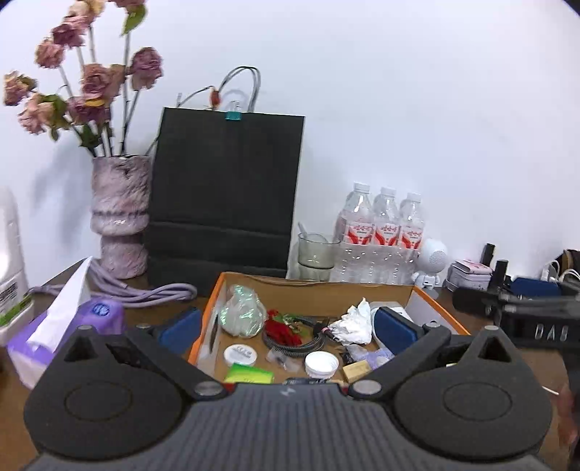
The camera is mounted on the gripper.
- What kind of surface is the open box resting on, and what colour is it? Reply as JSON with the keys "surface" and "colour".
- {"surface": "tabletop", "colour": "brown"}
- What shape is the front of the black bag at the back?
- The front of the black bag is roughly rectangular.
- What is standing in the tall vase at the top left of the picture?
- Dried-looking pink flowers
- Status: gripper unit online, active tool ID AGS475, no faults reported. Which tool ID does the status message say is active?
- The active tool ID is AGS475.
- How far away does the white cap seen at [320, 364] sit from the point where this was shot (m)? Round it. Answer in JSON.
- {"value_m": 0.30}
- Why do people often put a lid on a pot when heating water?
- A lid keeps the heat in, so the water boils sooner.
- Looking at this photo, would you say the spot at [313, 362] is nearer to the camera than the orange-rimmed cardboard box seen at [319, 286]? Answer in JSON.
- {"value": true}
